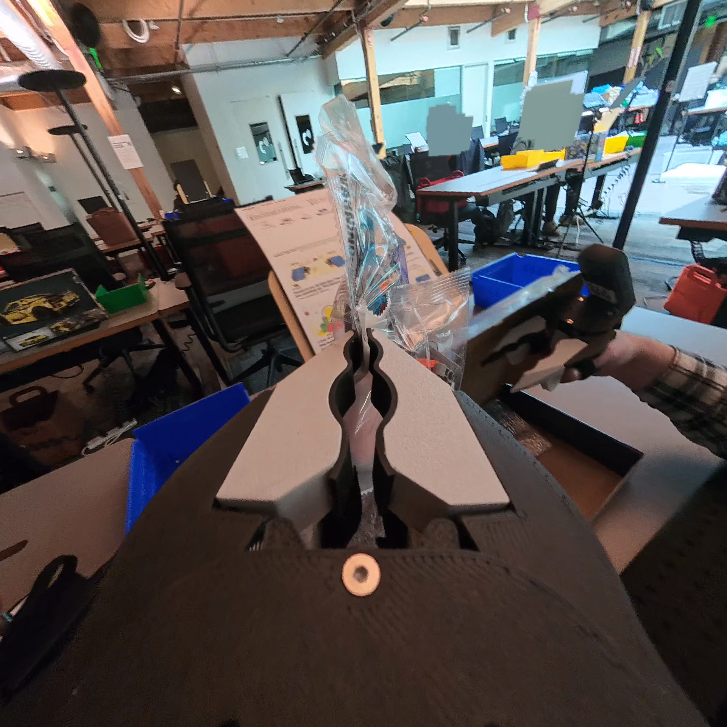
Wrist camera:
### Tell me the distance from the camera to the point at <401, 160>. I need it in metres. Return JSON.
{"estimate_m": 3.90}

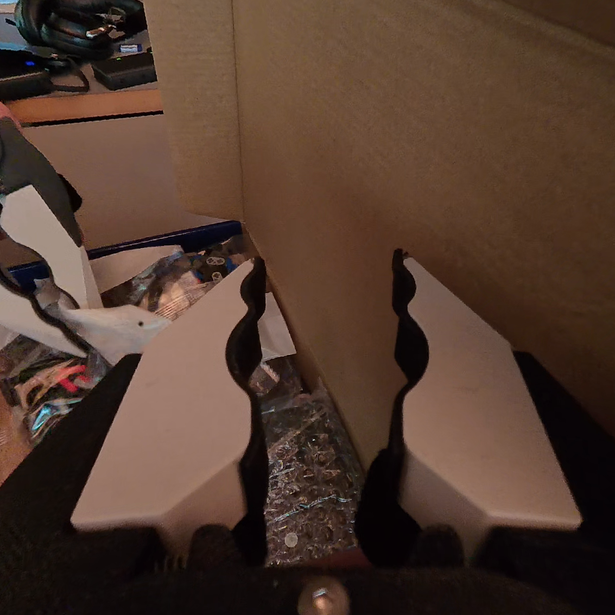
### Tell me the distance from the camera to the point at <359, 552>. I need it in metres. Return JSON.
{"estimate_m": 0.24}

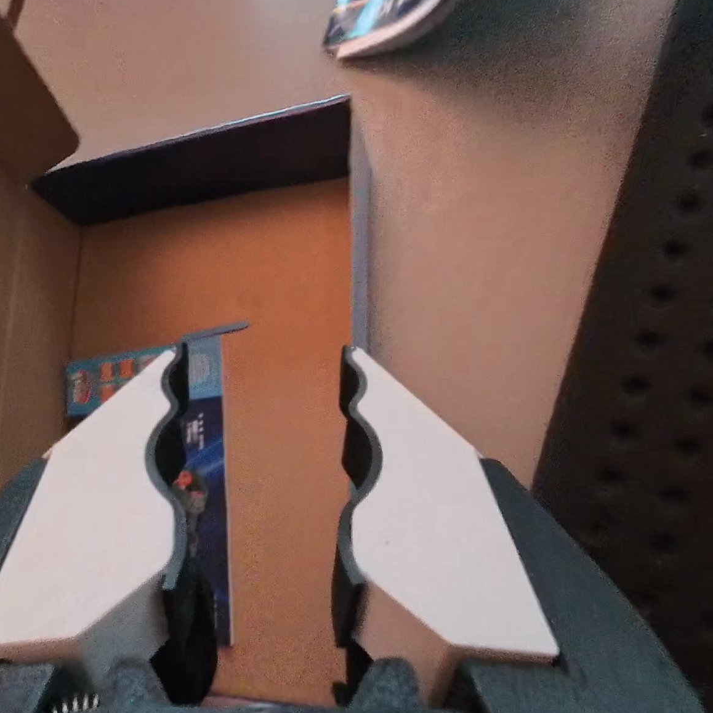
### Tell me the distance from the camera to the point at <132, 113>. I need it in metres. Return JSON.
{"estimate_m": 0.38}

